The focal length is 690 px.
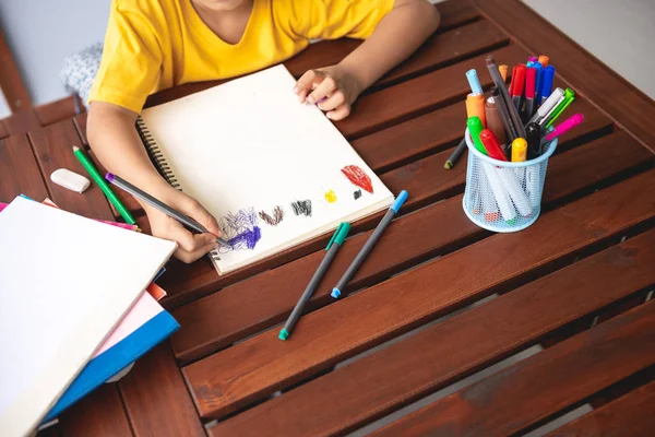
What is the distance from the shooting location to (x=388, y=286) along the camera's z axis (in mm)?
700

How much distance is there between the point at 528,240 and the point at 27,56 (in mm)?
1455

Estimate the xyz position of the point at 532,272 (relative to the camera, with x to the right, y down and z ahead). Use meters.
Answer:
(0.21, 0.06, 0.71)

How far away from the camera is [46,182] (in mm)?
849

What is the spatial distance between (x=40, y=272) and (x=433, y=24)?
654 mm

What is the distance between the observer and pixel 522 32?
102 cm

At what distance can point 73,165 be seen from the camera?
87 centimetres

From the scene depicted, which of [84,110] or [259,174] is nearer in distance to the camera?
[259,174]

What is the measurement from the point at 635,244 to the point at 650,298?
7cm

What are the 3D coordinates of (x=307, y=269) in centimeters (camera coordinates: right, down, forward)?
(-2, 5, 72)

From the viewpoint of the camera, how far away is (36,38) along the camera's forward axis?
1709mm

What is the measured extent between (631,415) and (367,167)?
39 centimetres

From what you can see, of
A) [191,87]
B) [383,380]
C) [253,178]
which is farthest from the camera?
[191,87]

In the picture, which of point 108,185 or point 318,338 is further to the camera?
point 108,185

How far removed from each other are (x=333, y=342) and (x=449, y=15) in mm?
638

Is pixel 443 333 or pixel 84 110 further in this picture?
pixel 84 110

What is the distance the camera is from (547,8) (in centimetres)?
187

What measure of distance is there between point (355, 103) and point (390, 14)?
0.19m

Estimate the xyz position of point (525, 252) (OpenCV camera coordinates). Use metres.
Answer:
(0.21, 0.04, 0.72)

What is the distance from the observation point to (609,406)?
0.59 meters

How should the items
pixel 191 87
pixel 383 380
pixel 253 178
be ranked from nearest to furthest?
pixel 383 380 → pixel 253 178 → pixel 191 87

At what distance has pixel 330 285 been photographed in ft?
2.32

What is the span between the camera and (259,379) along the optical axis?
2.07 feet
